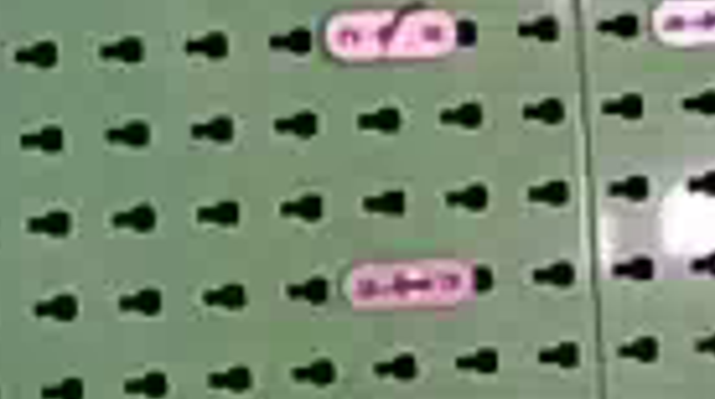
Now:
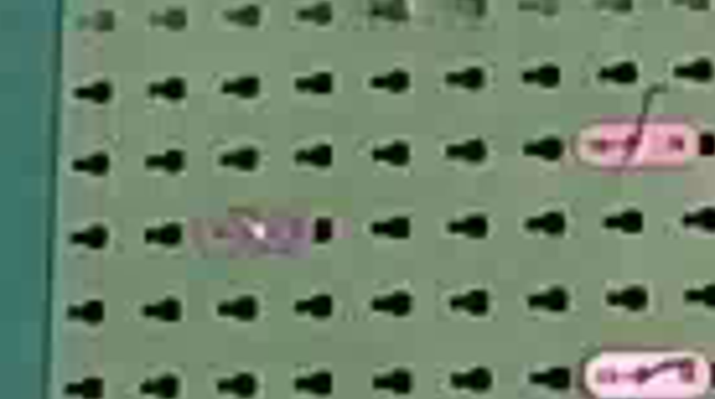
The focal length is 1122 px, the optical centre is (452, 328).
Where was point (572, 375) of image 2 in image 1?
[312, 37]
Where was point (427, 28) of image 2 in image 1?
out of view
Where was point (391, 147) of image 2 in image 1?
out of view
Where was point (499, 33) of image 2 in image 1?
out of view
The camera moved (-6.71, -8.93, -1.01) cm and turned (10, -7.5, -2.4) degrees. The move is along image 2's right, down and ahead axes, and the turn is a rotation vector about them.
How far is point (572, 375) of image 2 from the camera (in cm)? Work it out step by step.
Match in image 1: (312, 37)
Lens distortion: small
Without the rotation = (312, 37) rotated by (-10, 7.5, 2.4) degrees = (470, 238)
Shift in y = 238 - 375 = -137 px
Pixels from centre = 238 - 328 = -90 px
Depth = (focal length * move down - pixels from centre * move ahead) / shift = (1122 * (-8.93) - (-90) * (-1.01)) / (-137) = (-10019.46 - 90.9) / (-137) = -10110.36 / (-137) = 73.8 cm
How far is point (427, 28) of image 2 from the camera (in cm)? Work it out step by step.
Match in image 1: out of view, so can't triangulate
Depth by eye ~ 77.7 cm
